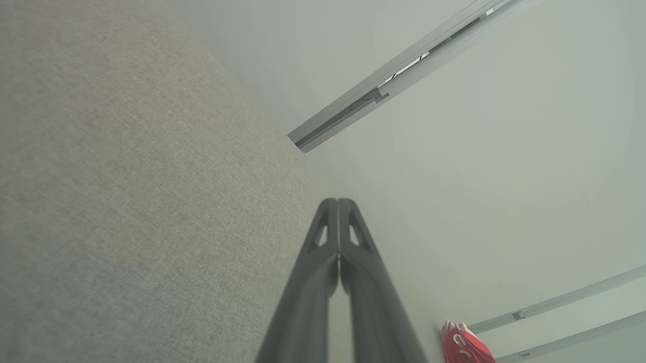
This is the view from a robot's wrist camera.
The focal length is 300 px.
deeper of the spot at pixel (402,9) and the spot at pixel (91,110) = the spot at pixel (402,9)
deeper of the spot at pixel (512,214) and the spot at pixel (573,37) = the spot at pixel (512,214)
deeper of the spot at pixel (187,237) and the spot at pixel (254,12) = the spot at pixel (254,12)
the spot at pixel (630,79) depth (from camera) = 60.5 cm
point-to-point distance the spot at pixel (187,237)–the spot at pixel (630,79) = 93.4 cm
